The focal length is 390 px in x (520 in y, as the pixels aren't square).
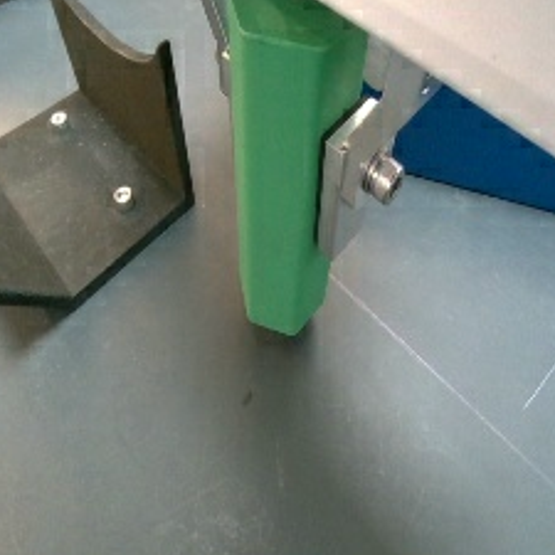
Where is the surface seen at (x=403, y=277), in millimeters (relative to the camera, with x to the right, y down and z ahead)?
(66, 0, 202)

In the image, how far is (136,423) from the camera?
0.544 feet

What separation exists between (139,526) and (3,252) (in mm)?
113

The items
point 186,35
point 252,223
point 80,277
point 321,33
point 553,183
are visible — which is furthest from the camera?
point 186,35

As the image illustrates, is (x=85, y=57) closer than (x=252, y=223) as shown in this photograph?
No

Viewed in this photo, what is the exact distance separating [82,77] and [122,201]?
88 mm

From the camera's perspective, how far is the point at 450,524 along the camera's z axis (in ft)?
0.490

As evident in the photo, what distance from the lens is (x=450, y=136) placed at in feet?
0.705

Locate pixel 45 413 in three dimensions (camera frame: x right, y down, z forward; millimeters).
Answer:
(-101, 44, 167)

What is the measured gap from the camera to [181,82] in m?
0.280

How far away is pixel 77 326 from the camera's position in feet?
0.612

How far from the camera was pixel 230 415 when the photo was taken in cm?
16.8

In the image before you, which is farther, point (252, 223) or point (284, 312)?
point (284, 312)

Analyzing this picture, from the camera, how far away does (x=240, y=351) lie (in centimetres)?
18.2

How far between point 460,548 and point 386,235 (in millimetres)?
118

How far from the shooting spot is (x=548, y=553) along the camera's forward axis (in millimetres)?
145

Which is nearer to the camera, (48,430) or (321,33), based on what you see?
(321,33)

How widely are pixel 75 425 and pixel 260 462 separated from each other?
3.17 inches

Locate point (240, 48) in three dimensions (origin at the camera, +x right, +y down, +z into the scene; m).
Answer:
(-0.010, -0.046, 0.100)

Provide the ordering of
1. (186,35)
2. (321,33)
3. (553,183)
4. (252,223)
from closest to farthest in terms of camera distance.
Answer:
(321,33) < (252,223) < (553,183) < (186,35)

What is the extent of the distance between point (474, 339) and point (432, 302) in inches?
0.91

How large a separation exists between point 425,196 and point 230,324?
0.131m

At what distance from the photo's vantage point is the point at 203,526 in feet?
0.486
